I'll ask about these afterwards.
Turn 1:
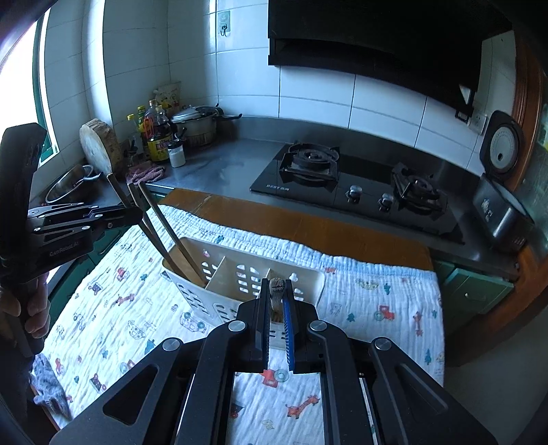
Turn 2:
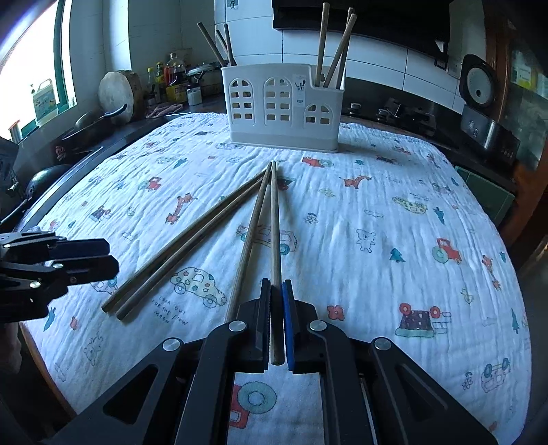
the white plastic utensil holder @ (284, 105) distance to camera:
27.6 centimetres
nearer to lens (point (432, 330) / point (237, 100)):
point (432, 330)
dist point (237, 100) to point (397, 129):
51.6 centimetres
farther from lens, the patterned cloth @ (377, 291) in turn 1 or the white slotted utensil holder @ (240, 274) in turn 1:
the patterned cloth
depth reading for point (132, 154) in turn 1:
71.2 centimetres
